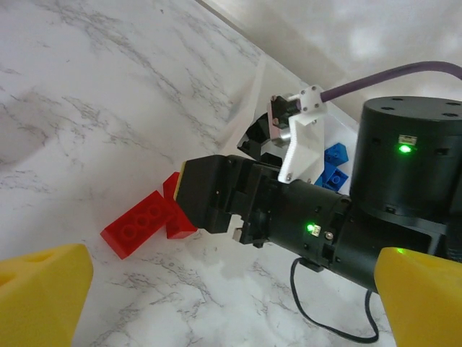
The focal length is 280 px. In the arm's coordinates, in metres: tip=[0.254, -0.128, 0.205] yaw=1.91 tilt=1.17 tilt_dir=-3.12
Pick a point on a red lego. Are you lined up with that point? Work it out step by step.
Red lego: pixel (125, 234)
Where the gripper would land if lowered straight down: (92, 306)
Offset right in the image ≈ 0.009 m
Offset up in the image ≈ 0.058 m
Image right, in the arm's axes = (cos(yaw), sin(yaw)) = (cos(1.91), sin(1.91)) = (-0.333, 0.943)
Image up, in the arm's axes = (-sin(yaw), cos(yaw)) = (-0.943, -0.333)
Move = offset right × image right + offset up × image up = 0.009 × (-0.333, 0.943) + 0.058 × (-0.943, -0.333) = (-0.058, -0.011) m
New position = tip + move = (0.254, -0.128) + (-0.058, -0.011) = (0.196, -0.139) m
Length of the move = √((-0.058)² + (-0.011)²) = 0.059 m
Lined up (within 0.02 m)? 0.059 ≥ 0.02, so no
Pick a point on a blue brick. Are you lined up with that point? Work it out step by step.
Blue brick: pixel (336, 155)
Where the gripper would land if lowered straight down: (92, 306)
Offset right in the image ≈ 0.326 m
Offset up in the image ≈ 0.260 m
Image right, in the arm's axes = (cos(yaw), sin(yaw)) = (cos(1.91), sin(1.91)) = (-0.333, 0.943)
Image up, in the arm's axes = (-sin(yaw), cos(yaw)) = (-0.943, -0.333)
Move = offset right × image right + offset up × image up = 0.326 × (-0.333, 0.943) + 0.260 × (-0.943, -0.333) = (-0.354, 0.221) m
New position = tip + move = (0.254, -0.128) + (-0.354, 0.221) = (-0.100, 0.093) m
Length of the move = √((-0.354)² + 0.221²) = 0.417 m
Lined up (within 0.02 m)? 0.417 ≥ 0.02, so no
